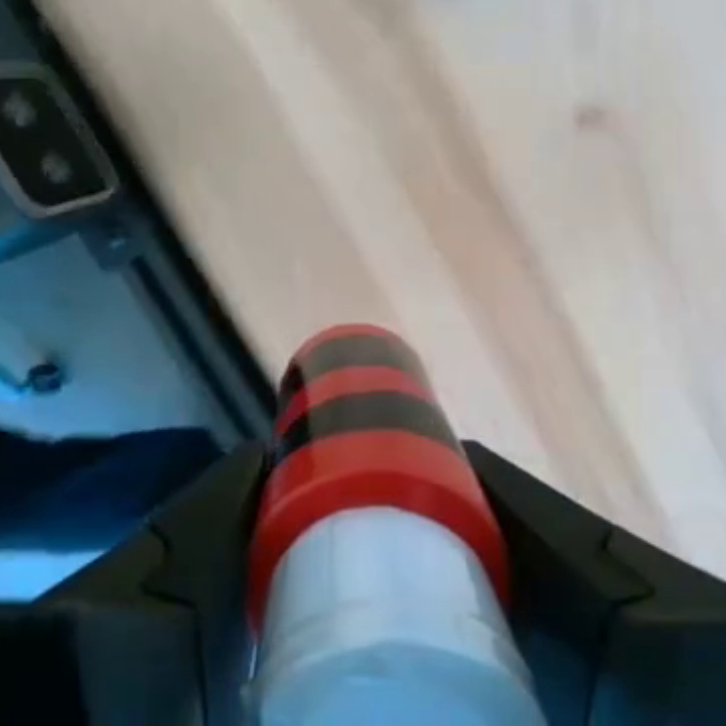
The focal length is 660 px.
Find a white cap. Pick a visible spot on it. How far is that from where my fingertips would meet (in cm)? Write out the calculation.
Where the fingertips would meet: pixel (364, 470), depth ≈ 10.9 cm
White cap: pixel (388, 646), depth ≈ 5.3 cm
Ahead = object depth − fingertip depth = 5.3 − 10.9 = -5.6 cm
Right of the fingertips ≈ -0.3 cm
Down from the fingertips ≈ 0.5 cm
Total distance = √(ahead² + right² + down²) = √((-5.6)² + (-0.3)² + 0.5²) = 5.6 cm
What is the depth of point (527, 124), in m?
0.186
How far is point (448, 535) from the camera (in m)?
0.071
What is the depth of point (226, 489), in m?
0.085
